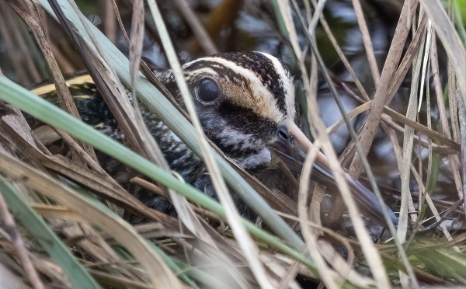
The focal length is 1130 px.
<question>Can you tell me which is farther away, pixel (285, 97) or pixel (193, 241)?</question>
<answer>pixel (285, 97)</answer>
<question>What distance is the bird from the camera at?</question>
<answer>28 centimetres</answer>
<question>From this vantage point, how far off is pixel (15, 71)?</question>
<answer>36 centimetres</answer>
